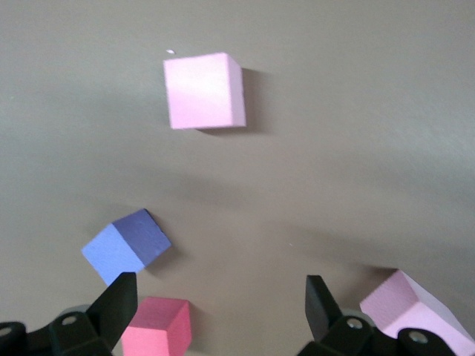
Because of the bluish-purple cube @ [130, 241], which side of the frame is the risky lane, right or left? left
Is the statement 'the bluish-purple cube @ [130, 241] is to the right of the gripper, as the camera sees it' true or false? false
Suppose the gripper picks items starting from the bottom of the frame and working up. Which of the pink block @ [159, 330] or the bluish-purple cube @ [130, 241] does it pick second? the bluish-purple cube
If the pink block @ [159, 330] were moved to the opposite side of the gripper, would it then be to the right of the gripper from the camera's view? yes
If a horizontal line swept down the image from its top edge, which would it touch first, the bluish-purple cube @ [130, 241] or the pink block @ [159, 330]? the bluish-purple cube
